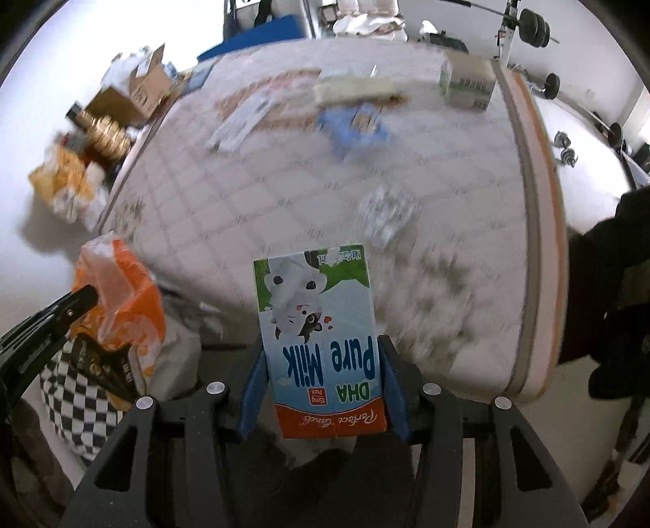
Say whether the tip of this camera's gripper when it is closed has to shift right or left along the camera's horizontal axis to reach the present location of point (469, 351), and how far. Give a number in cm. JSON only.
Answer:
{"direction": "right", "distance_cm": 14.8}

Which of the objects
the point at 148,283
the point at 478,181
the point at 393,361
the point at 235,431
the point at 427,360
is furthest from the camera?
the point at 478,181

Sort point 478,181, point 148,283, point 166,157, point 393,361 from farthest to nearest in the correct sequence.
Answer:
point 166,157 → point 478,181 → point 148,283 → point 393,361

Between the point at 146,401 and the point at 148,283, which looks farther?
the point at 148,283

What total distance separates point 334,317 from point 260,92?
0.504 meters

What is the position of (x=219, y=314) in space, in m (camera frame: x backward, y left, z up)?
(-0.307, 0.136, -0.051)

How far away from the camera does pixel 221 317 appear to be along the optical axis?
1.009 ft

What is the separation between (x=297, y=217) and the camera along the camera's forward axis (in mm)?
296

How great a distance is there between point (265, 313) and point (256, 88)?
0.521 metres

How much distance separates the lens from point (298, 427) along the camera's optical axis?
0.092 meters

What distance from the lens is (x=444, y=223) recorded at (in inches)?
10.17

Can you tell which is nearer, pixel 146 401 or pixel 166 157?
pixel 146 401

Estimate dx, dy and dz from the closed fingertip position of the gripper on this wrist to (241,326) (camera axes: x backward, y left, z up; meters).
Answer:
(-0.166, 0.102, -0.027)

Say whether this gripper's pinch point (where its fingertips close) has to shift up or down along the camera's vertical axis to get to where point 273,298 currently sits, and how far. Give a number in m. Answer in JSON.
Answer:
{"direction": "up", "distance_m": 0.027}

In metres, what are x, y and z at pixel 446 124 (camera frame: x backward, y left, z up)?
(-0.293, -0.184, 0.224)

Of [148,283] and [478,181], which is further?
[478,181]

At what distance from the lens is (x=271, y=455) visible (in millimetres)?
784

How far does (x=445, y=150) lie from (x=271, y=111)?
296mm

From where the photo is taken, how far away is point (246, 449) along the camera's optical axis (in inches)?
28.99

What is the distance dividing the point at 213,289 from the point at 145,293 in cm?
15.5

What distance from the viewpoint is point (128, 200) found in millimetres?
400

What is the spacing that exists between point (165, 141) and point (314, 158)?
15.23 inches

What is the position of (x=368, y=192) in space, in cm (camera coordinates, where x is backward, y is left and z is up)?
(-28.7, -5.4, 9.8)

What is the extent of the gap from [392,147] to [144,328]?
0.339m

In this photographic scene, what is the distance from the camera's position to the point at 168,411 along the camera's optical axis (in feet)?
0.205

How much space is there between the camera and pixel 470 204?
0.257 meters

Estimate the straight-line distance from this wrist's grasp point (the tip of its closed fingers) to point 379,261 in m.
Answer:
0.154
